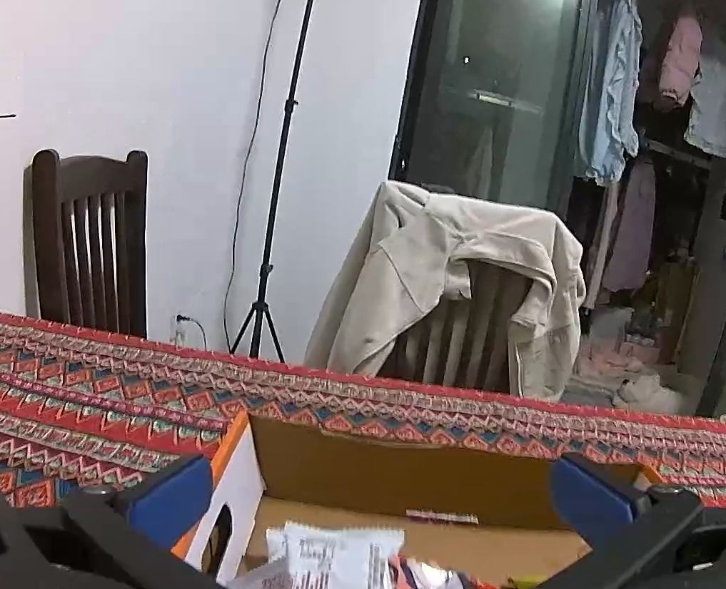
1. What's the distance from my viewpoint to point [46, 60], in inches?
26.2 inches
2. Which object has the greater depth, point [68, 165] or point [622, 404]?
point [622, 404]
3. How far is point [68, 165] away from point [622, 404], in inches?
110.4 inches
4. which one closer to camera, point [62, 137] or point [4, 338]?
point [4, 338]
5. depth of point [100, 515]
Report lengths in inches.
3.2 inches
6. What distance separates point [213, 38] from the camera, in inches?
51.9 inches
